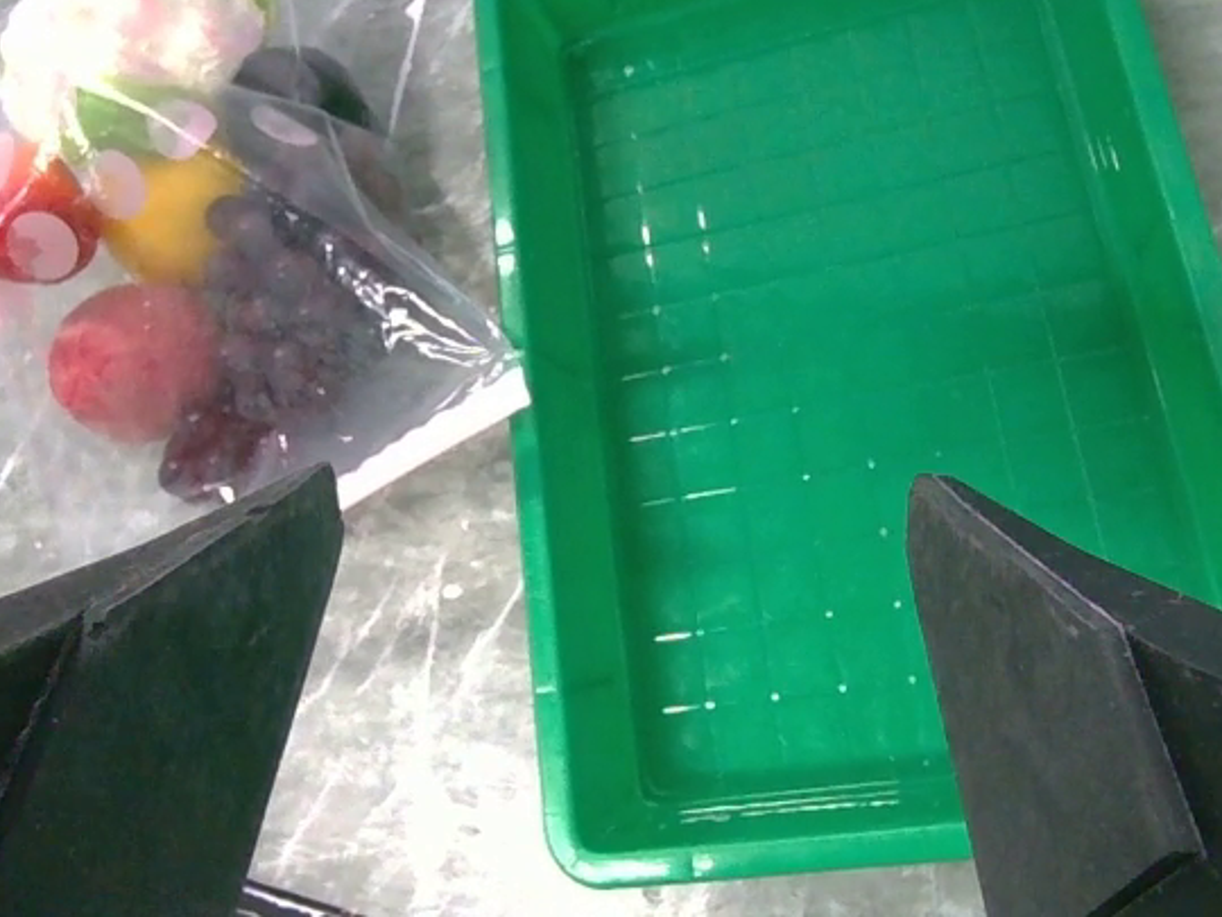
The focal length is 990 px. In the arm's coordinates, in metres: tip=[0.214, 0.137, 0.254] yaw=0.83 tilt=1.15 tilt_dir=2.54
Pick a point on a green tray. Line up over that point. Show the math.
Green tray: at (858, 266)
Going straight down, the gripper lands at: (841, 577)
Error right in the image ≈ 0.013 m
Error up in the image ≈ 0.125 m
Image right, in the arm's axes = (cos(yaw), sin(yaw)) = (cos(0.83), sin(0.83)) = (0.675, 0.738)
Image up, in the arm's axes = (-sin(yaw), cos(yaw)) = (-0.738, 0.675)
Move = error right · image right + error up · image up = 0.013 · (0.675, 0.738) + 0.125 · (-0.738, 0.675) = (-0.083, 0.094) m
New position = tip + move = (0.214, 0.137) + (-0.083, 0.094) = (0.131, 0.231) m
Length of the move = √((-0.083)² + 0.094²) = 0.125 m
Lined up before moving (within 0.02 m)? 0.125 ≥ 0.02, so no
